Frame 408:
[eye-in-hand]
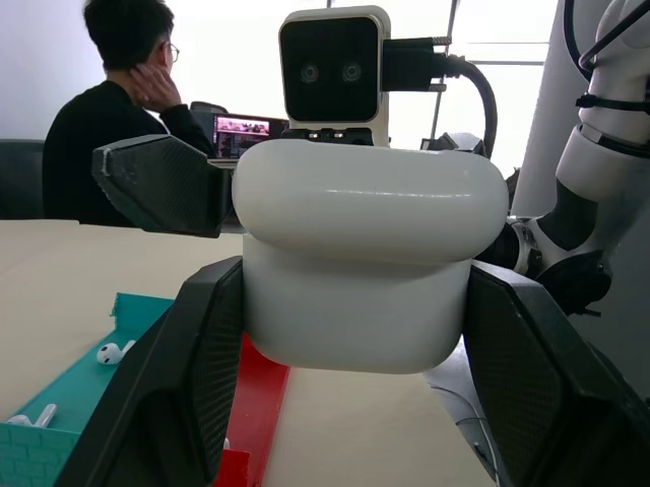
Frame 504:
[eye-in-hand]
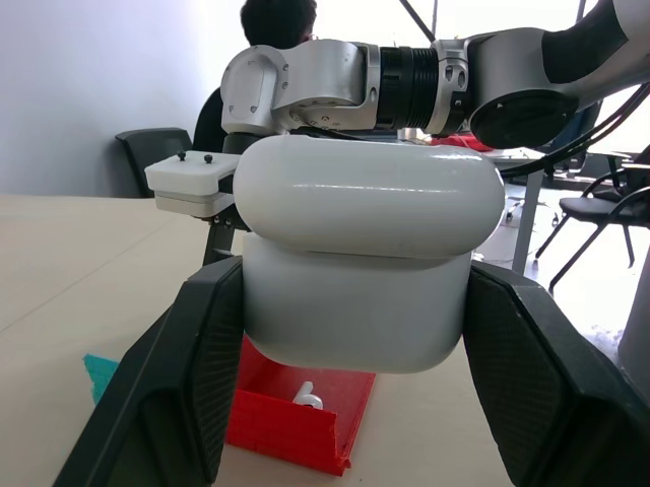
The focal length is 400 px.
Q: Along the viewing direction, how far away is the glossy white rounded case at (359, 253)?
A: 3.2 inches
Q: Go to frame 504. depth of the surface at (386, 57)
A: 10.3 inches
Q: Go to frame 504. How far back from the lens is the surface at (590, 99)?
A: 10.5 inches
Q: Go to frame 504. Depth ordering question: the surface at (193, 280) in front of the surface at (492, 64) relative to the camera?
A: Yes
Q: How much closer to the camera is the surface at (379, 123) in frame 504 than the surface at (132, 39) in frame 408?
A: 23.2 inches
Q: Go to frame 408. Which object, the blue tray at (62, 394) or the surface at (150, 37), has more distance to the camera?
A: The surface at (150, 37)
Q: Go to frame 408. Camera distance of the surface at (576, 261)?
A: 12.4 inches
